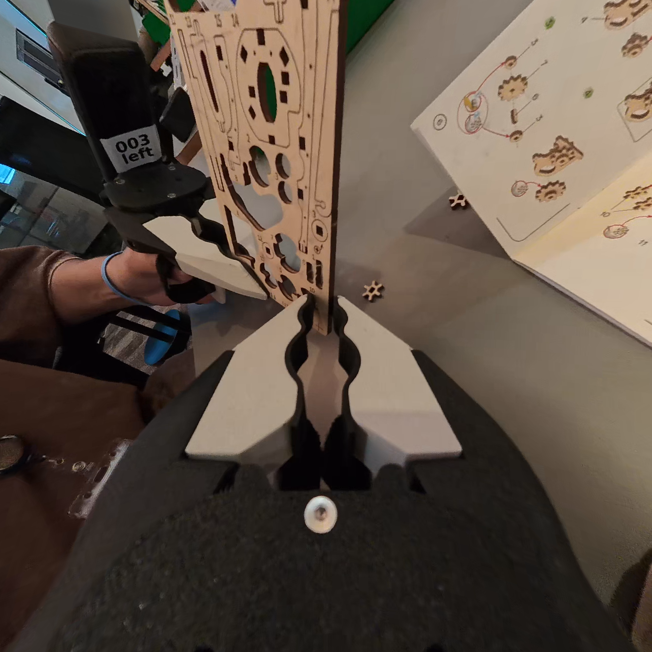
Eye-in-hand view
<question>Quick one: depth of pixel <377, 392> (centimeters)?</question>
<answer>approx. 7.9 cm</answer>
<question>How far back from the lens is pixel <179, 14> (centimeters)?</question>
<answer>approx. 11.3 cm</answer>
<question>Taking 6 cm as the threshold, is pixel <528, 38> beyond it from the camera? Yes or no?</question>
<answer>yes</answer>
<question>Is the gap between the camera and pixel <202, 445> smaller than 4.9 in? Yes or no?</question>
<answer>yes</answer>
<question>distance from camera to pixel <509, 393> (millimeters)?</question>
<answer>approx. 130 mm</answer>
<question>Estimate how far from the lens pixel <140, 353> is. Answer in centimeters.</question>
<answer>approx. 191.7 cm</answer>
